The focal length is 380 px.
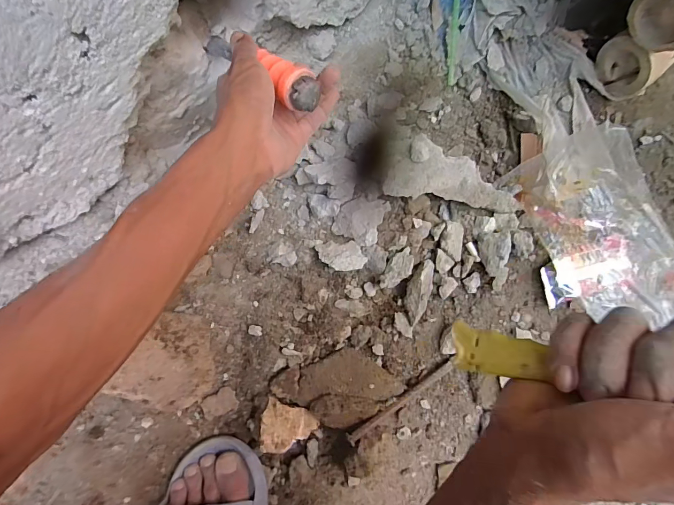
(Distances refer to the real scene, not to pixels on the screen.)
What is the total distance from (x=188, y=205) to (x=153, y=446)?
31.8cm

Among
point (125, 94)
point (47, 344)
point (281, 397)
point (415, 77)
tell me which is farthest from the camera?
point (415, 77)

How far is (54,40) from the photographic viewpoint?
24.2 centimetres

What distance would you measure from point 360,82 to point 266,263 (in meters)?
0.25

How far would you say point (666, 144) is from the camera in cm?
49.8

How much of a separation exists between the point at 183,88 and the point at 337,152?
18.3 cm

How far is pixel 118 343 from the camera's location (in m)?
0.25

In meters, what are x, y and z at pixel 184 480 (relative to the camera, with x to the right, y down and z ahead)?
(-0.167, 0.248, 0.412)

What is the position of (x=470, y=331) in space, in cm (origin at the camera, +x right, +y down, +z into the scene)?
(8.5, 5.0, 24.0)

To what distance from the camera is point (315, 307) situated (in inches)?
17.06

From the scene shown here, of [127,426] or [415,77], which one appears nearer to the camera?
[127,426]

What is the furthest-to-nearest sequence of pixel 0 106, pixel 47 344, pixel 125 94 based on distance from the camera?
pixel 125 94
pixel 0 106
pixel 47 344

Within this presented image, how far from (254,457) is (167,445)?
102 millimetres

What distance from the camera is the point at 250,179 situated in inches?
11.07

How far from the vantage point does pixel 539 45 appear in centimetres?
47.9

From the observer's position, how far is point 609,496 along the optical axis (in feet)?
0.56

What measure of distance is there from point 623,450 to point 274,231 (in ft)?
1.20

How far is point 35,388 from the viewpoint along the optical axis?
0.699 ft

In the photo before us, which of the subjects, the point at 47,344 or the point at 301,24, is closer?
the point at 47,344

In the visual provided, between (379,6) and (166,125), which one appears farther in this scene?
(379,6)

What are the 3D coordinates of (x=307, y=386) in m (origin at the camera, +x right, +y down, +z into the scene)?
(-0.034, 0.153, 0.431)

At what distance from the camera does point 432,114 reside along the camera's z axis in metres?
0.47

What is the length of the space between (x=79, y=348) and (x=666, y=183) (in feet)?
2.17
